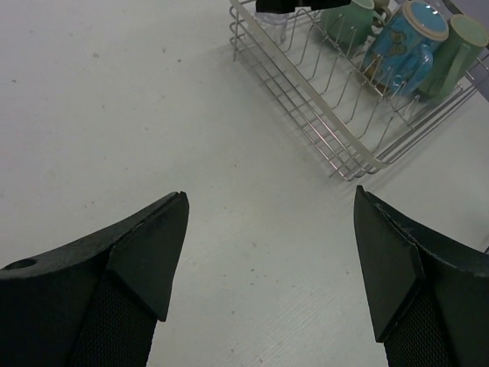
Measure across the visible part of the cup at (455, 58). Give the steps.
Real size ~ 14.1 cm
Edge pixels: (436, 100), (474, 20)
Apparent size = sqrt((474 - 436)**2 + (100 - 20)**2) = 89 px
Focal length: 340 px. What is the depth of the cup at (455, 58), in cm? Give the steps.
Depth = focal length * real size / apparent size = 340 * 14.1 / 89 = 53.9 cm
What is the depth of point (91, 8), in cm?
48.6
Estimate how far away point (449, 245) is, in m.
0.090
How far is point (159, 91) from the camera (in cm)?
46.2
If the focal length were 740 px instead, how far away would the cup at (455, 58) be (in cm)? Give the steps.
Depth = focal length * real size / apparent size = 740 * 14.1 / 89 = 117.2 cm
